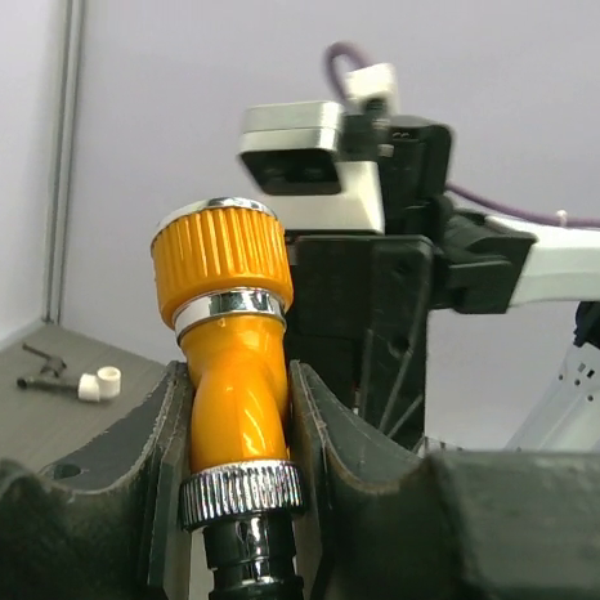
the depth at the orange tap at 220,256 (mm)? 129 millimeters.
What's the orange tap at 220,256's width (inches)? 1.1 inches.
